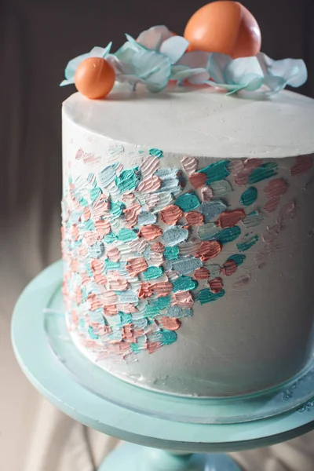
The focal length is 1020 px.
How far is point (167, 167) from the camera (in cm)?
54.0
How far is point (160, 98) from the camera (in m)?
0.617
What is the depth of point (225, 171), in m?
0.537
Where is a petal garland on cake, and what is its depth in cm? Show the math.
Location: (190, 65)
Edges: (70, 60), (305, 77)
Apparent size = √((305 − 70)² + (77 − 60)²) = 236 px
Actual size ≈ 14.7 cm
Distance = focal length × actual size / apparent size = 1020 × 14.7 / 236 = 63.5 cm
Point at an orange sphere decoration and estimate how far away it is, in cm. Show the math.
Location: (94, 78)
Edges: (89, 97), (100, 57)
Apparent size = √((100 − 89)² + (97 − 57)²) = 41 px
Actual size ≈ 2.5 cm
Distance = focal length × actual size / apparent size = 1020 × 2.5 / 41 = 62.2 cm
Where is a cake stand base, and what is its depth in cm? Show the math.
Location: (164, 461)
Edges: (106, 459), (236, 464)
Apparent size = √((236 − 106)² + (464 − 459)²) = 130 px
Actual size ≈ 9.1 cm
Distance = focal length × actual size / apparent size = 1020 × 9.1 / 130 = 71.4 cm
